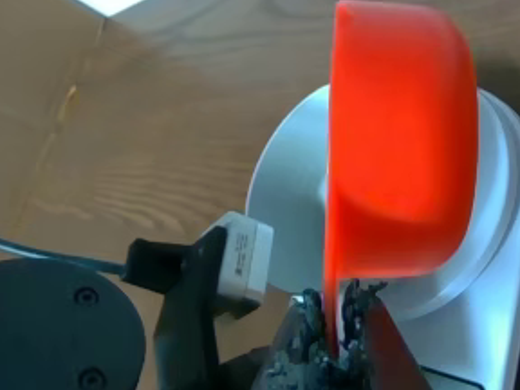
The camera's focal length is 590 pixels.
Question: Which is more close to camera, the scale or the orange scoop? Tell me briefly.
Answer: Closer: the orange scoop

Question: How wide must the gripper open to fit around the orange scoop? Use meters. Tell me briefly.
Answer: Just about 0.024 meters.

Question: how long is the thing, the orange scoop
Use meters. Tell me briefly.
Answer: 0.047 meters, roughly.

